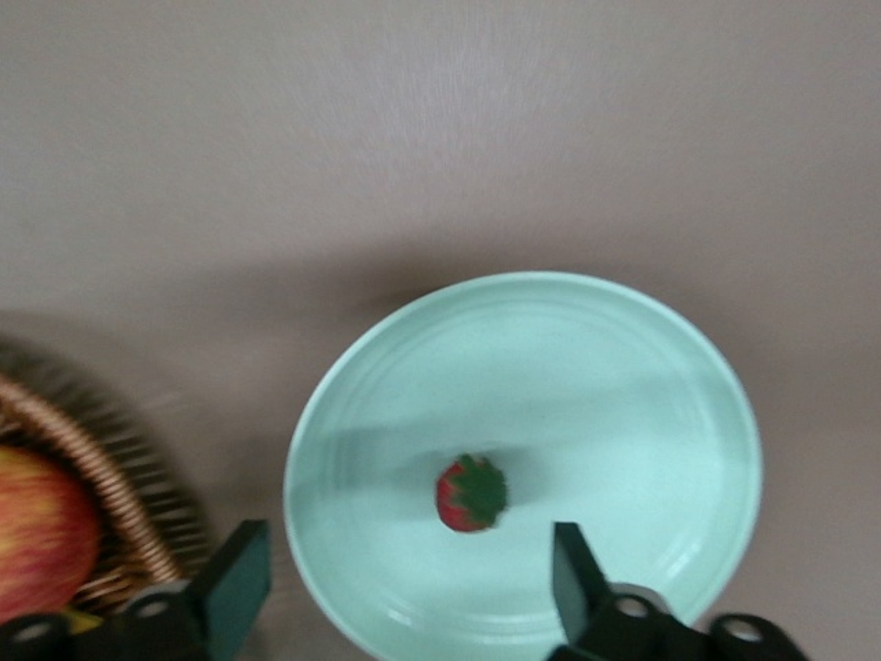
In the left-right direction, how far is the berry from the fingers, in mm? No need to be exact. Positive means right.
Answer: +21
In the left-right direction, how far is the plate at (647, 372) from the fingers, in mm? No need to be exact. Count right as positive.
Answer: +96
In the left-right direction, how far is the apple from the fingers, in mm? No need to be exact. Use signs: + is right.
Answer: -132
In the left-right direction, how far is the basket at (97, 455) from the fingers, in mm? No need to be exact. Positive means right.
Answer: -121
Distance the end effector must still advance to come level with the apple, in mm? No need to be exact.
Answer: 21
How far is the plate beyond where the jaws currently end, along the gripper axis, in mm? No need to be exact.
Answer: 65
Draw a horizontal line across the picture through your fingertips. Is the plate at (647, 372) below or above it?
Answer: above
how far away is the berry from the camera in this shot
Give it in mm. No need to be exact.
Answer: 213
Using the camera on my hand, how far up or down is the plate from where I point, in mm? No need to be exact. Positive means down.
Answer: -42
